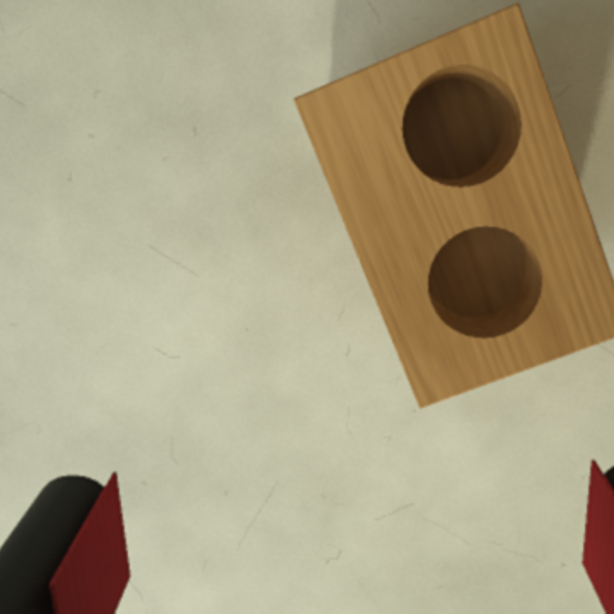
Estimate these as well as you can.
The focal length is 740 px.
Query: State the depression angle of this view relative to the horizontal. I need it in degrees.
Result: 76
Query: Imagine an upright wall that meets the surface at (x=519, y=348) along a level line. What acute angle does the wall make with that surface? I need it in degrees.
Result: 90
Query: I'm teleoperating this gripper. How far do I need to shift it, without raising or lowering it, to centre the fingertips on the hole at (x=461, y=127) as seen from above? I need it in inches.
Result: 3
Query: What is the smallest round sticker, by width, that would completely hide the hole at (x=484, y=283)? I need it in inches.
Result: 1
